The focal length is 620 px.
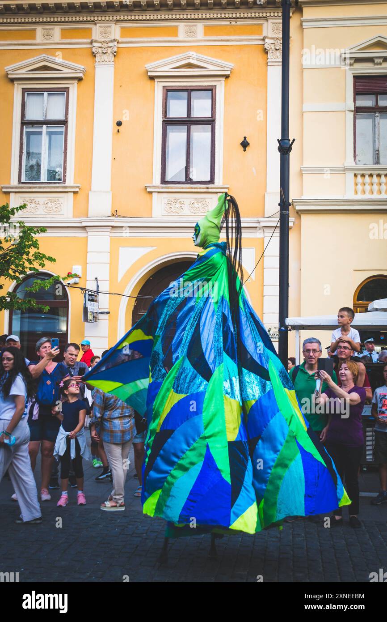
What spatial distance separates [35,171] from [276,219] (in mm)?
5872

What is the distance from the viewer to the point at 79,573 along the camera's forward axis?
461cm

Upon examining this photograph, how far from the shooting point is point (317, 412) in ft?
21.7

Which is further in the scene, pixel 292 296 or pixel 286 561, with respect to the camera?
pixel 292 296

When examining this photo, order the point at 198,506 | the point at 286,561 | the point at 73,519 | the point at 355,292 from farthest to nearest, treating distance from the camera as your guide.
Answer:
the point at 355,292, the point at 73,519, the point at 286,561, the point at 198,506

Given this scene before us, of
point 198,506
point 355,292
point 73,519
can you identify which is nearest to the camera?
point 198,506

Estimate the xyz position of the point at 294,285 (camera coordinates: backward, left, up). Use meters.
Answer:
(-13.95, -2.29, 0.58)

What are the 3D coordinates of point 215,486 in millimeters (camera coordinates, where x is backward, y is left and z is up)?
(-4258, -149, -1206)

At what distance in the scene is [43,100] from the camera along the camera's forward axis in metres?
14.8

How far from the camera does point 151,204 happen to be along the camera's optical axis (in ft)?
46.9

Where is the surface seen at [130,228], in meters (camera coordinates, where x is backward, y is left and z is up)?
(-14.27, 1.45, 1.90)

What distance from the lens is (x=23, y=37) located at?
14844mm

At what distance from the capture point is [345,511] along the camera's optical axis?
700 centimetres

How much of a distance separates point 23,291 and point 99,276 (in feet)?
6.42

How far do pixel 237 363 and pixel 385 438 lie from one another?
3297 mm

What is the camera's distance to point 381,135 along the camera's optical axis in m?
14.0

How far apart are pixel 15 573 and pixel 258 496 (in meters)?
1.84

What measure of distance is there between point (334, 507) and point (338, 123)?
11.0m

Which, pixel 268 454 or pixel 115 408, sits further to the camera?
pixel 115 408

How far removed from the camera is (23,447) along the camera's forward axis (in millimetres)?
6078

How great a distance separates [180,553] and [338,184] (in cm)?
1037

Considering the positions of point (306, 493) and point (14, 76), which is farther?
point (14, 76)

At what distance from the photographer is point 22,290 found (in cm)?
1375
